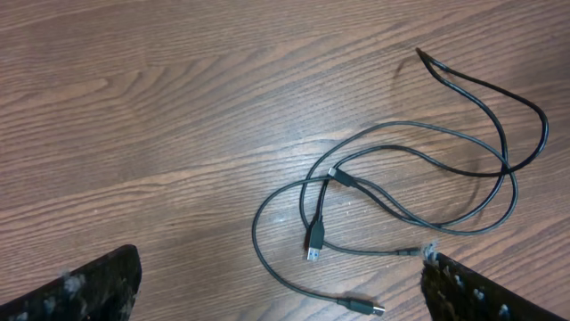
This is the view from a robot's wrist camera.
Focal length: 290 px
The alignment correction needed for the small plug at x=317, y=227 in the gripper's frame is 3.4 cm to the right and 12.6 cm down.
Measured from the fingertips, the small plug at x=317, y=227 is 21.8 cm away.
